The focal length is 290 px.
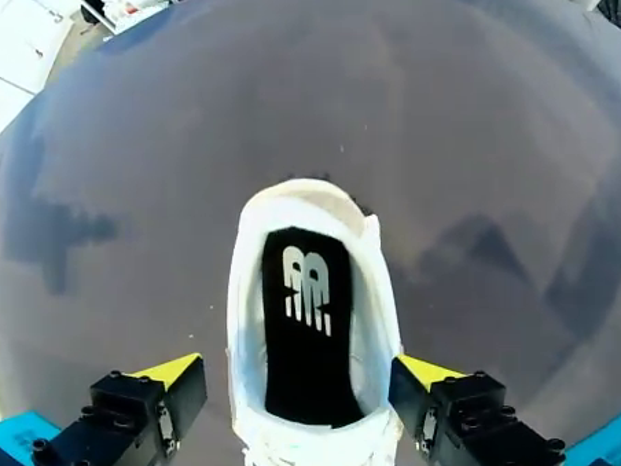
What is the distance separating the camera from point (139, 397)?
6.1 cm

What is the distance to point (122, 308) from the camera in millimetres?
248

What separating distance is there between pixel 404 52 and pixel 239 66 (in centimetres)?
16.7

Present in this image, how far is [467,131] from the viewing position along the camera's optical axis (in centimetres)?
22.0

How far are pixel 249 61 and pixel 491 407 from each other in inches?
12.79

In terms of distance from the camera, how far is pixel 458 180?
216 millimetres

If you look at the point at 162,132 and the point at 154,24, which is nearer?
the point at 162,132

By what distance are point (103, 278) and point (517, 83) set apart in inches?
19.29

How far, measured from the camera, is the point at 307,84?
9.70 inches

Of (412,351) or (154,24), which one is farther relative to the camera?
(154,24)

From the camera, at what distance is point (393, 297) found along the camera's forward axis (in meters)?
0.212

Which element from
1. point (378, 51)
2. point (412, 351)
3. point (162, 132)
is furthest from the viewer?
point (162, 132)

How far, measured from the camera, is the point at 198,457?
21.6 centimetres

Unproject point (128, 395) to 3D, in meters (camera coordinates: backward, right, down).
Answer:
(-0.061, -0.051, 0.045)

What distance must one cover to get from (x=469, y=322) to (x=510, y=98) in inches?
8.63

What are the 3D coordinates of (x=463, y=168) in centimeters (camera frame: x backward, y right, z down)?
(-21.7, 12.9, -5.5)

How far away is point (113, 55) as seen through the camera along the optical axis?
30.7cm

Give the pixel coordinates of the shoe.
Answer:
(308,367)
